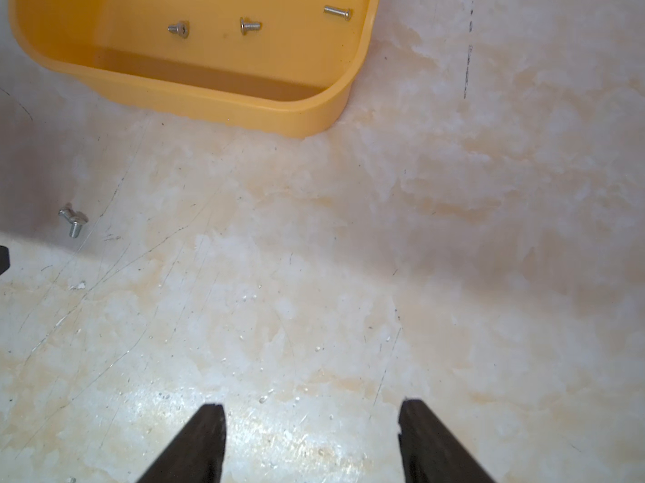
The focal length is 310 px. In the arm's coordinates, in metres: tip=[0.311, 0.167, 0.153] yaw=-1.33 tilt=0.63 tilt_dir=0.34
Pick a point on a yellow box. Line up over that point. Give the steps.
Yellow box: at (199, 99)
Going straight down, the gripper lands at: (321, 355)
Gap right in the image ≈ -0.077 m
Gap up in the image ≈ 0.157 m
Image right, in the arm's axes = (cos(yaw), sin(yaw)) = (cos(-1.33), sin(-1.33)) = (0.238, -0.971)
Image up, in the arm's axes = (-sin(yaw), cos(yaw)) = (0.971, 0.238)
Move = gap right × image right + gap up × image up = -0.077 × (0.238, -0.971) + 0.157 × (0.971, 0.238) = (0.134, 0.112) m
Target = tip + move = (0.311, 0.167) + (0.134, 0.112) = (0.445, 0.279) m
Length of the move = √(0.134² + 0.112²) = 0.175 m
Lined up before moving (within 0.02 m)? 0.175 ≥ 0.02, so no
